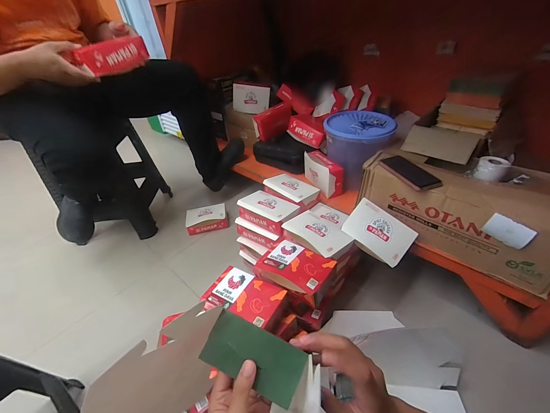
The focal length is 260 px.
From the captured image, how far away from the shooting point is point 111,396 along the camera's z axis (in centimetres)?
24.3

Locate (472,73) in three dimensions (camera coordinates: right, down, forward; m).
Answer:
(0.683, -0.459, 0.895)

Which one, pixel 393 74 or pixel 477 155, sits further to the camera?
pixel 393 74

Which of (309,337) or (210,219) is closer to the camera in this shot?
(309,337)

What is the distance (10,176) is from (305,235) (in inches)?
87.49

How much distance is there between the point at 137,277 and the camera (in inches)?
41.38

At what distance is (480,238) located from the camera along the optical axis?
62.8 cm

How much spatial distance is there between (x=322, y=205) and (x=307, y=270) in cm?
34.3

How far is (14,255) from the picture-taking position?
106.9 centimetres

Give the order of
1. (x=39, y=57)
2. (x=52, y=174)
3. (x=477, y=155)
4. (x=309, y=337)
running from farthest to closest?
(x=52, y=174) > (x=477, y=155) > (x=39, y=57) > (x=309, y=337)

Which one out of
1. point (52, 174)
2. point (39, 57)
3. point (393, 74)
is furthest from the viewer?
point (393, 74)

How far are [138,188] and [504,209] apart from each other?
4.082ft

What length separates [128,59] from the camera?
74.5cm

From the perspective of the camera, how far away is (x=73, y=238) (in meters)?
0.955

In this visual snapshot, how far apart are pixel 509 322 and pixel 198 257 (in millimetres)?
1049

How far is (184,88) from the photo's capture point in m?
1.028

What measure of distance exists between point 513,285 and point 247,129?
1.157m

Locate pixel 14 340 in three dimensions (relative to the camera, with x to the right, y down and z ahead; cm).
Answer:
(-80.5, 41.3, 80.0)

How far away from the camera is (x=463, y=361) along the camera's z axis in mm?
606

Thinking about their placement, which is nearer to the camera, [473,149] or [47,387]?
[47,387]

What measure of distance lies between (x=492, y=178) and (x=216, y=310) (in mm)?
771

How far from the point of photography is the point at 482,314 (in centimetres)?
74.0

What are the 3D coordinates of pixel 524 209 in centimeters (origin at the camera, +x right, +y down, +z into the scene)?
(61.0, 0.9, 63.2)
